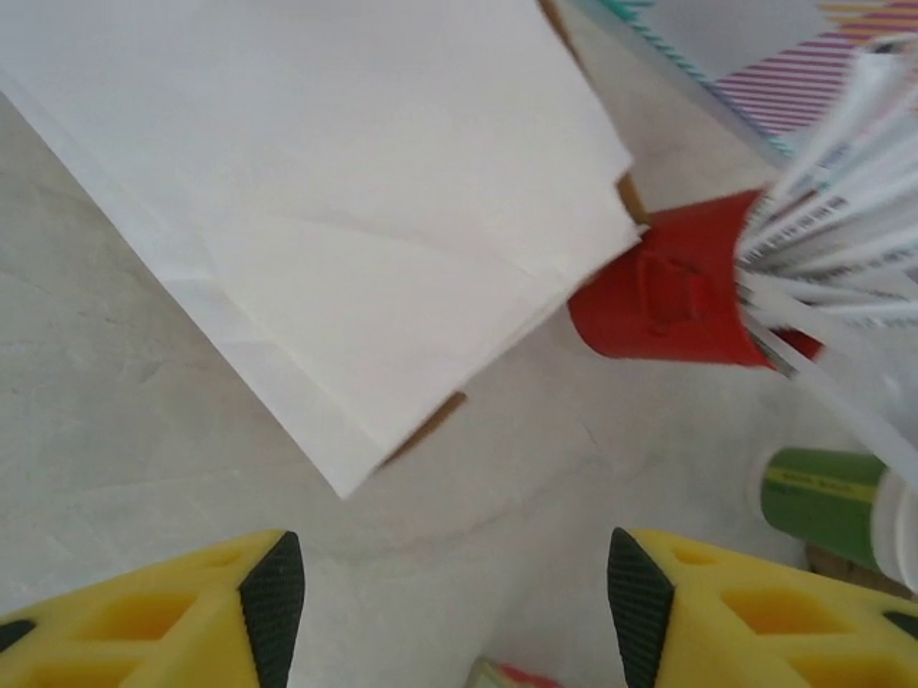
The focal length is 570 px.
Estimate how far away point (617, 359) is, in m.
0.37
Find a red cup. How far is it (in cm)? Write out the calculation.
Pixel: (661, 304)
Opposite edges: (660, 212), (670, 360)
Apparent size = sqrt((670 - 660)^2 + (360 - 212)^2) = 148 px
Real size ≈ 8.1 cm
Depth = focal length * real size / apparent size = 570 * 8.1 / 148 = 31.2 cm
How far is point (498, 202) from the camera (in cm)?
25.3
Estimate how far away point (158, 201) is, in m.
0.18
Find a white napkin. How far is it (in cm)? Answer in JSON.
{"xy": [365, 187], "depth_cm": 22.1}
